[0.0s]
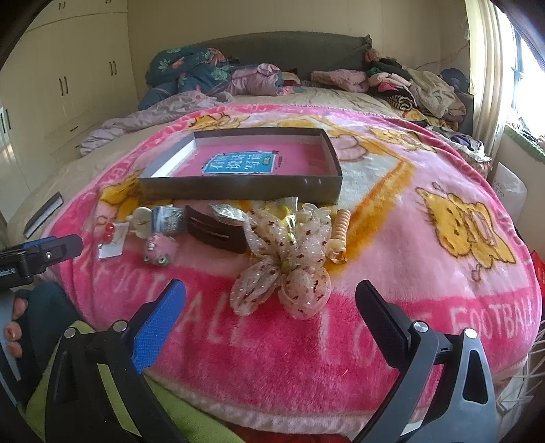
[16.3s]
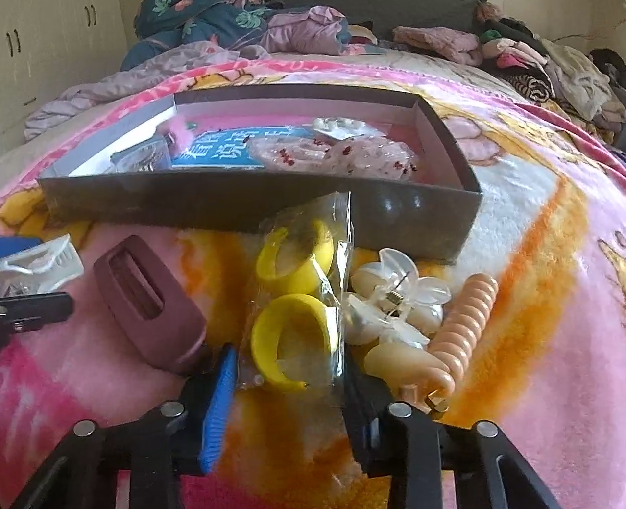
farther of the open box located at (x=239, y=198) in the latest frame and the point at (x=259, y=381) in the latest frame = open box located at (x=239, y=198) in the latest frame
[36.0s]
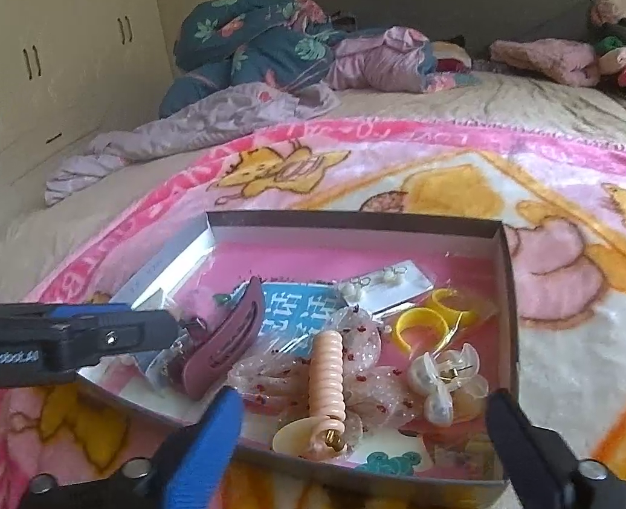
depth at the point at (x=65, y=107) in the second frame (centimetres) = 67.5
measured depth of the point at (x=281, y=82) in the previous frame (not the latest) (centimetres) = 46.9
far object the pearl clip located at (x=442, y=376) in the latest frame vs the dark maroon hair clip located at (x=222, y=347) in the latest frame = dark maroon hair clip
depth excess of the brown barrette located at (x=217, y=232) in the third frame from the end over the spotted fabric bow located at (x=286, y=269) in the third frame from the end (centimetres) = 4.0
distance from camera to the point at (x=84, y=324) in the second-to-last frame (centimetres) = 12.1
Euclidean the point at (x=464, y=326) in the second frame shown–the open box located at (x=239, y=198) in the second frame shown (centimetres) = 11.6
